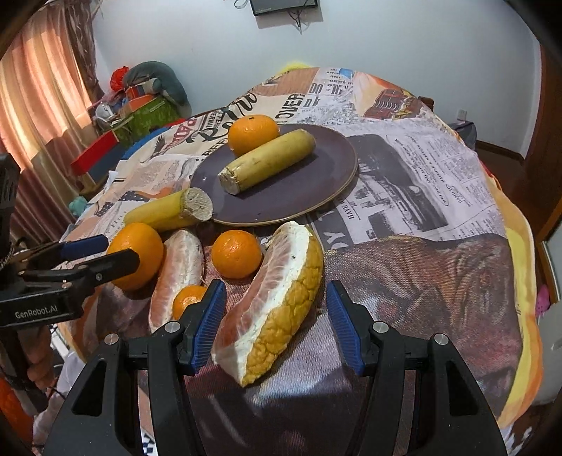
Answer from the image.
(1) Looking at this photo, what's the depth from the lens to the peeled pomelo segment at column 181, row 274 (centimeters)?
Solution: Approx. 15.1 cm.
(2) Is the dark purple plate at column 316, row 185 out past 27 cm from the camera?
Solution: No.
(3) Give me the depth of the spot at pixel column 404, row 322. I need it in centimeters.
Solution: Approx. 11.1 cm.
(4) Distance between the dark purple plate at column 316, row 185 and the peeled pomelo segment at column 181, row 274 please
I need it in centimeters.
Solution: Approx. 14.6 cm.
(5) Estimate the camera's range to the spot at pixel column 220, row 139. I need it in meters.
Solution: Approx. 0.343 m.
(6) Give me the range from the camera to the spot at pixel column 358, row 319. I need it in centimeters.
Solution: Approx. 8.0 cm.
